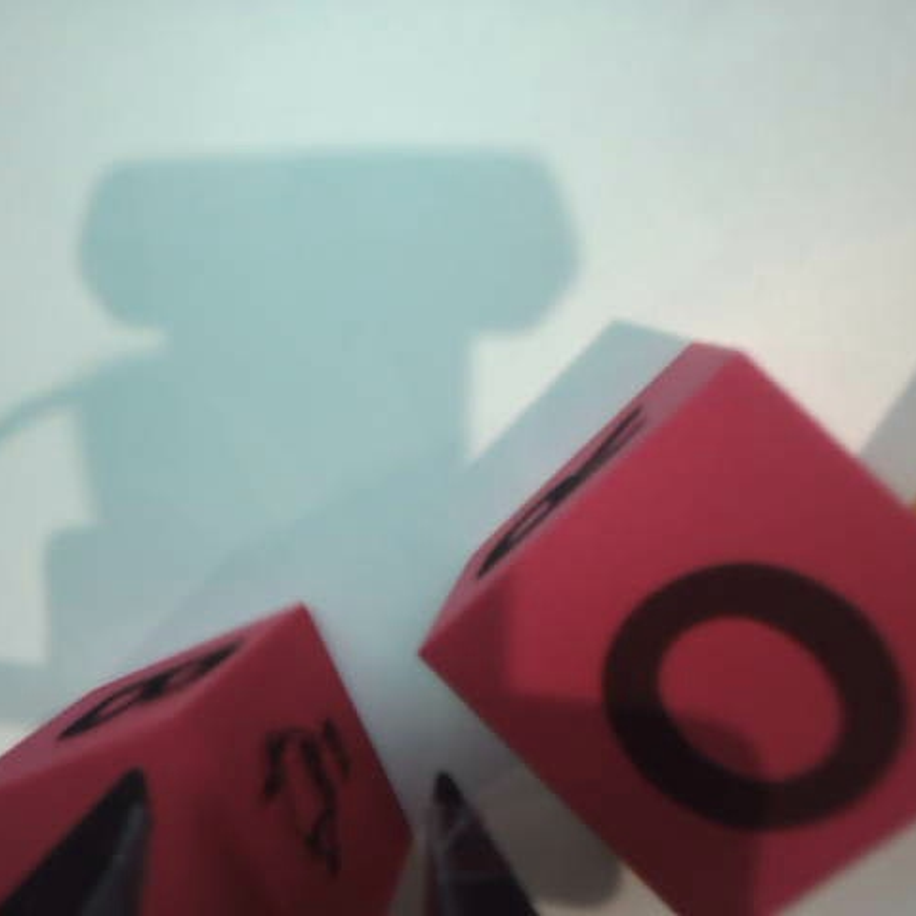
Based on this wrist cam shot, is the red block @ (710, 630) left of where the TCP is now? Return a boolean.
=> false
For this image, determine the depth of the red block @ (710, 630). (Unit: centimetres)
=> approx. 9.6 centimetres
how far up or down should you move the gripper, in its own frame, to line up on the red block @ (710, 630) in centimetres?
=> 1.6 centimetres up
